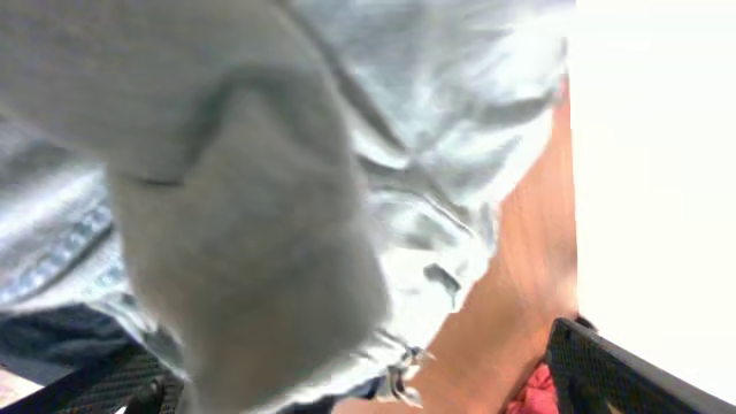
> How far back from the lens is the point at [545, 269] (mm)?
547 millimeters from the camera.
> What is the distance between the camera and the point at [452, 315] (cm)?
I'd say 41.3 centimeters.
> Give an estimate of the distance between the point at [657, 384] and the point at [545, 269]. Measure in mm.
Best guess: 533 millimeters.
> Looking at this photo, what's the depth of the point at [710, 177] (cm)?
34.1 centimeters, roughly.
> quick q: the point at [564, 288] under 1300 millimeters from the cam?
yes
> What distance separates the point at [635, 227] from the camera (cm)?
Maybe 47.5 centimeters.
